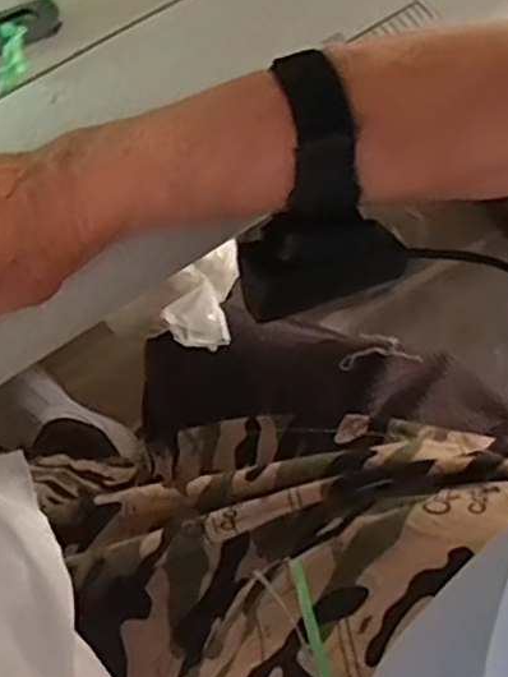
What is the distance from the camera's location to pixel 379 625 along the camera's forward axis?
1.138ft

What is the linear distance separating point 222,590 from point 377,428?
13.4 cm

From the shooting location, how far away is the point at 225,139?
288 mm

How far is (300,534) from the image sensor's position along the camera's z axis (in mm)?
432

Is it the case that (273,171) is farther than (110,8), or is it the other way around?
(110,8)

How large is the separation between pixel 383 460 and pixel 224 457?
137mm

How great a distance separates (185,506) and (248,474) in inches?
1.77

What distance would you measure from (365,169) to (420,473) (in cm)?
19.5

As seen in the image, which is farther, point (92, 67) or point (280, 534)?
point (280, 534)

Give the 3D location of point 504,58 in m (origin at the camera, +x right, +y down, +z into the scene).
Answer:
(0.089, -0.101, 0.283)

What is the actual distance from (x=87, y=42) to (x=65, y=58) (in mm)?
13

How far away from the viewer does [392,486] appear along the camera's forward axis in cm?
42.9

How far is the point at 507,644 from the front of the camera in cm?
23.3

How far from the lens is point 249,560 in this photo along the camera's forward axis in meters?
0.45

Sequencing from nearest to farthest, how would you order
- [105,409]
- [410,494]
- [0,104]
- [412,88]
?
1. [412,88]
2. [0,104]
3. [410,494]
4. [105,409]

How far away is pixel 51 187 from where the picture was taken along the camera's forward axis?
0.29 meters

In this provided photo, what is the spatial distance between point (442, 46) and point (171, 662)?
34.3 centimetres

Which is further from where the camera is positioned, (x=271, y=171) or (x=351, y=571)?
(x=351, y=571)

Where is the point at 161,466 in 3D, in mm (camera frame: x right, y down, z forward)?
(-76, 104, 622)

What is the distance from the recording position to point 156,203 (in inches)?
11.49

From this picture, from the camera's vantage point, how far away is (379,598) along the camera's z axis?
35.7 centimetres

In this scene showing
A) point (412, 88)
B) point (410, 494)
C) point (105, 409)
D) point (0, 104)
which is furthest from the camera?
point (105, 409)

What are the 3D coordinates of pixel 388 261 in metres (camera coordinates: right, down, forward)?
(0.057, -0.033, 0.336)
